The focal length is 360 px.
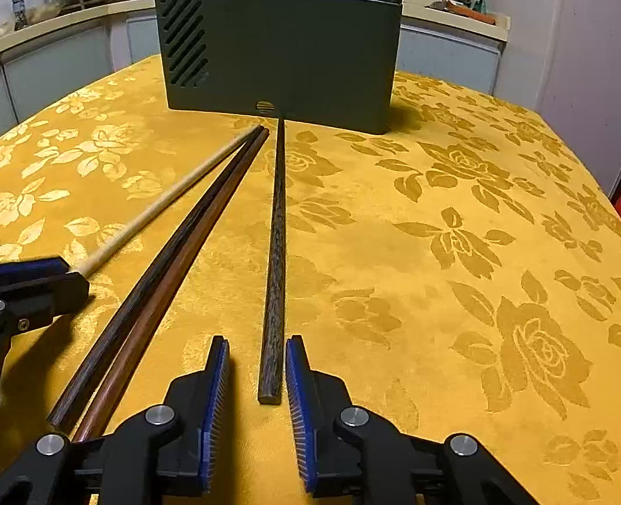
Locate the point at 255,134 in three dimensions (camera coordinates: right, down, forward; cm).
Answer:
(-4.0, -9.1, 26.2)

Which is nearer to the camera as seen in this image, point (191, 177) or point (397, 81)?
point (191, 177)

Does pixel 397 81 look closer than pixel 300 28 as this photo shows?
No

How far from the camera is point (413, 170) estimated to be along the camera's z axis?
245mm

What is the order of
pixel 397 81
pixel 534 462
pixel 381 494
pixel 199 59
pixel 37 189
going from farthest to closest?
pixel 397 81, pixel 199 59, pixel 37 189, pixel 534 462, pixel 381 494

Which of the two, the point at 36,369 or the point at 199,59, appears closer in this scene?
the point at 36,369

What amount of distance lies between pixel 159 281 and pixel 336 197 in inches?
4.41

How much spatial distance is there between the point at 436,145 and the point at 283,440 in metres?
0.26

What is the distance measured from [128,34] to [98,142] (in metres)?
0.95

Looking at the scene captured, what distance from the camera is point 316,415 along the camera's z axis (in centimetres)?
7.9

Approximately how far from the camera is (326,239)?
0.18 m

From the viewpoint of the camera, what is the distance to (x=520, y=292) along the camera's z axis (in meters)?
0.17

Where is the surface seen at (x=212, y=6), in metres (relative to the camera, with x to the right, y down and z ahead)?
(-0.071, -0.201, 0.234)

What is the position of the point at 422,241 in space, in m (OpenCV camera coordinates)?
(0.061, -0.006, 0.187)

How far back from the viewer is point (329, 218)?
0.20m

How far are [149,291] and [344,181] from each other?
0.448 ft

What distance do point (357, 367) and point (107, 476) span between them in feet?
0.32

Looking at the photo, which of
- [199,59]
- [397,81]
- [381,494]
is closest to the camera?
[381,494]

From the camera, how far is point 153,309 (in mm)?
135

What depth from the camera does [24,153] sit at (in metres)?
0.24

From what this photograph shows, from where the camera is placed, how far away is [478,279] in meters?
0.17

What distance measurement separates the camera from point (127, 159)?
23.1 cm

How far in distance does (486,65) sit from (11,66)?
1.22m
